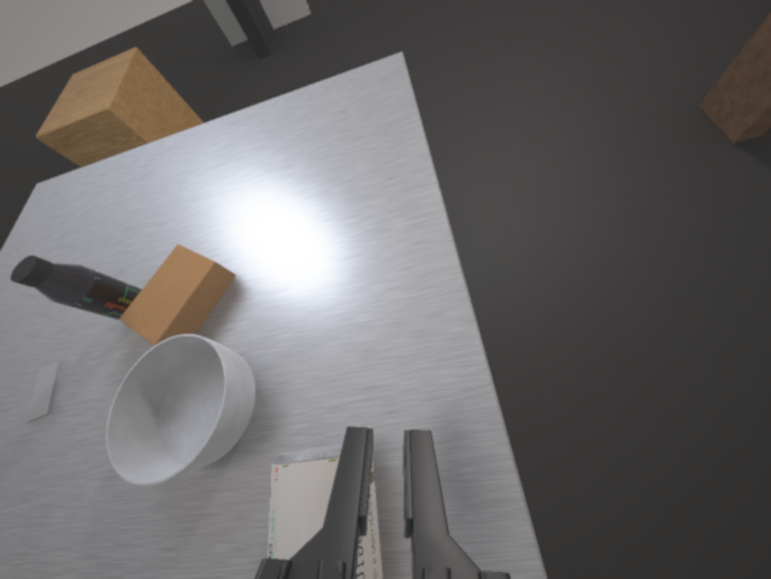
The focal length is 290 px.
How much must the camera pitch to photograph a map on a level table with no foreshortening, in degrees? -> 27
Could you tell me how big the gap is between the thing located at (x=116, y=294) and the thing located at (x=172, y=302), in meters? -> 0.020
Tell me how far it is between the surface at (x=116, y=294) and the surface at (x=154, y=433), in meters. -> 0.171
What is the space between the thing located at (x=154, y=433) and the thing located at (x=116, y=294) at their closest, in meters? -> 0.108
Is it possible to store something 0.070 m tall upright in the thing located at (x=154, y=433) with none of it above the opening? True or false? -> False
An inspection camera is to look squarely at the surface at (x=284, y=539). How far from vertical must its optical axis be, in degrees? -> 16
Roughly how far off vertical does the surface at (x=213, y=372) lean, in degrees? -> 90
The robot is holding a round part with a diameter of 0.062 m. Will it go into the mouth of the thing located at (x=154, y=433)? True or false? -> True
